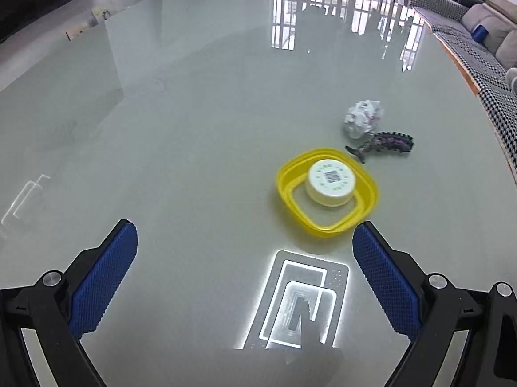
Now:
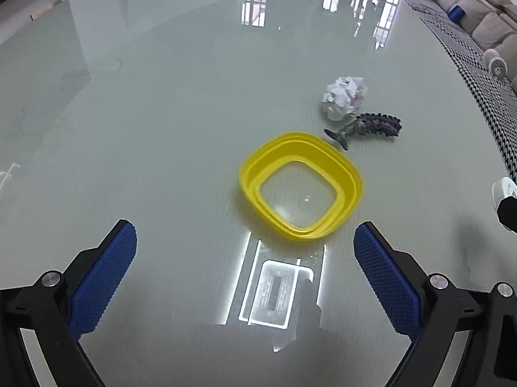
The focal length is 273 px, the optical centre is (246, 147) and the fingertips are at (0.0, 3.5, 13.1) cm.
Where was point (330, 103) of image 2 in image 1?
[350, 123]
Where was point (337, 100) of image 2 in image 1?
[357, 120]
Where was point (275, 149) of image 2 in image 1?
[304, 161]
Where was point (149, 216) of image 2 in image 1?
[177, 226]
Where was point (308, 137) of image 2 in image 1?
[332, 151]
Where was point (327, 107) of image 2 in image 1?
[348, 127]
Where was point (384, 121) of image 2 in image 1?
[398, 139]
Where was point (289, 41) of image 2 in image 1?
[317, 64]
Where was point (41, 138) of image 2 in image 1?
[73, 150]
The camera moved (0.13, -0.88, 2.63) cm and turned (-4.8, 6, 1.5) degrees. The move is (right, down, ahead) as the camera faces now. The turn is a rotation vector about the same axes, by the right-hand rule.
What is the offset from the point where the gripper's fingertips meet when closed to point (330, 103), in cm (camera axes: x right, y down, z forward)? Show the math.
Same point in image 1: (350, 123)
Lens distortion: too large to triangulate
Depth ≈ 22.1 cm
Right of the camera ≈ 7.1 cm
Down from the camera ≈ -3.7 cm
From the fingertips = (right, down, depth) − fingertips = (7.1, -3.7, 22.1) − (0.0, 3.5, 13.1) = (7.1, -7.2, 9.0) cm
Between the fingers? no
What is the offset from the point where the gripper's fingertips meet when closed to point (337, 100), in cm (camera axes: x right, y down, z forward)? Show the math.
Same point in image 1: (357, 120)
Lens distortion: too large to triangulate
Depth ≈ 21.5 cm
Right of the camera ≈ 7.6 cm
Down from the camera ≈ -3.9 cm
From the fingertips = (right, down, depth) − fingertips = (7.6, -3.9, 21.5) − (0.0, 3.5, 13.1) = (7.6, -7.4, 8.4) cm
Between the fingers? no
